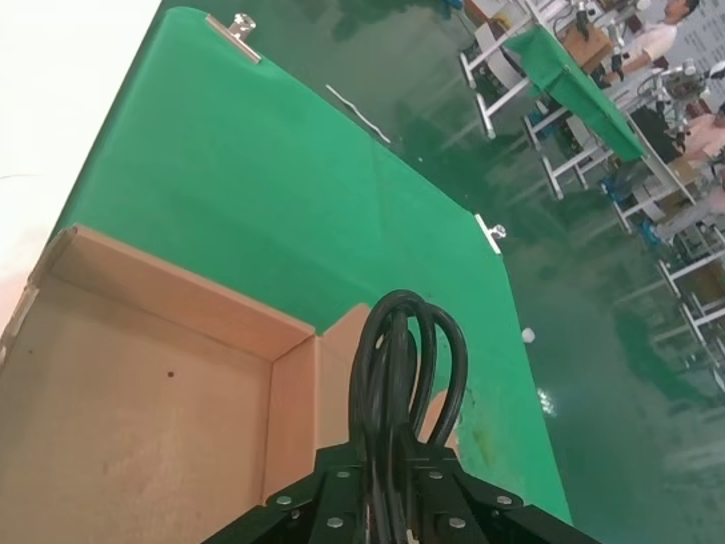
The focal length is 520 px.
- sensor-to-bare cardboard floor at [103, 419] distance: 0.29m
- point [721, 264] depth estimate: 4.38m
- depth reading for point [477, 415]: 0.55m
